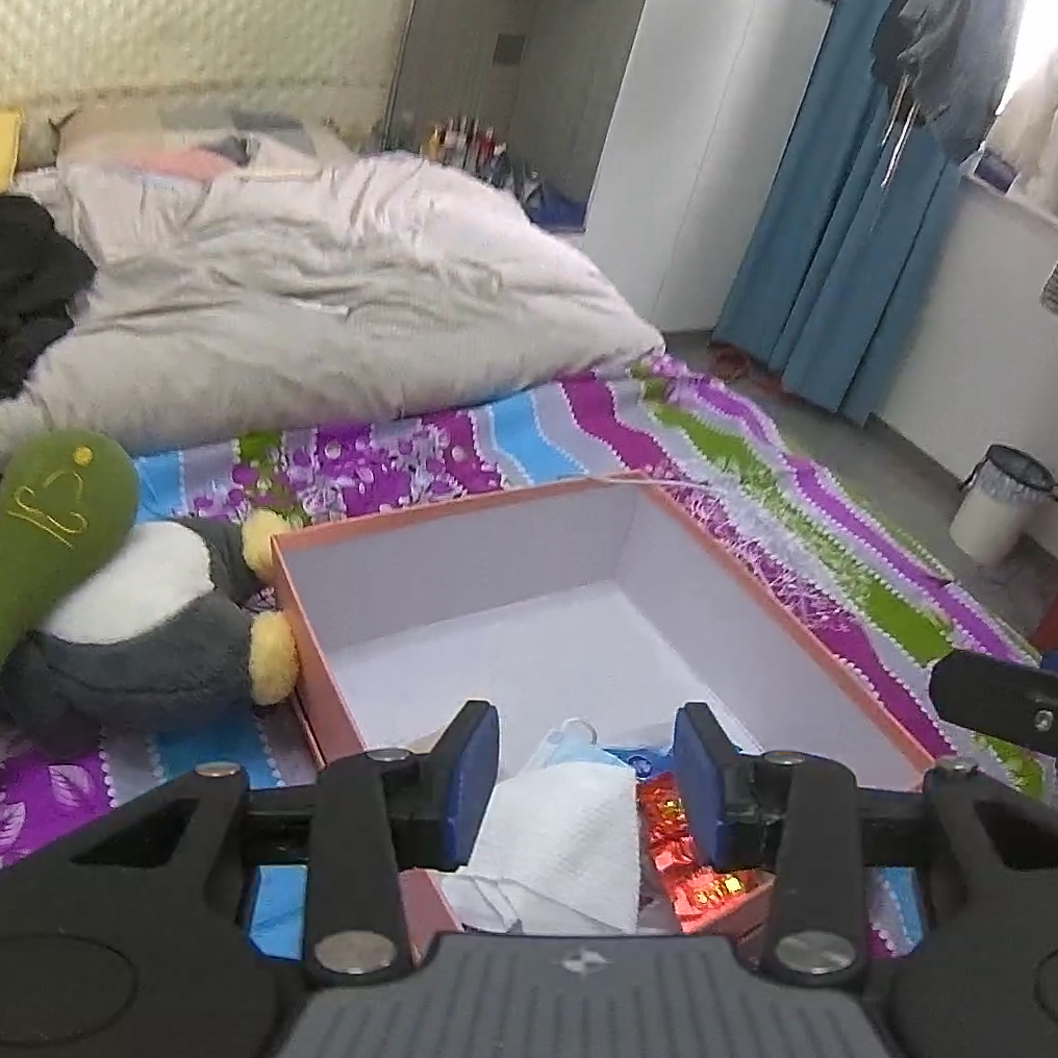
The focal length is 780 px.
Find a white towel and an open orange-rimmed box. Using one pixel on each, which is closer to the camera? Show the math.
White towel: at (570, 834), depth ≈ 39.4 cm
Open orange-rimmed box: at (786, 636), depth ≈ 53.2 cm
Depths: 39.4 < 53.2
Closer to the camera: white towel
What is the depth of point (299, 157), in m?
1.196
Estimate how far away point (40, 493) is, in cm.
39.9
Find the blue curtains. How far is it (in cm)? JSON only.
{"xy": [851, 197], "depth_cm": 212.7}
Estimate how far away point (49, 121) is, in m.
1.243
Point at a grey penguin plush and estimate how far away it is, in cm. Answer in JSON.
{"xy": [121, 636], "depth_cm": 40.4}
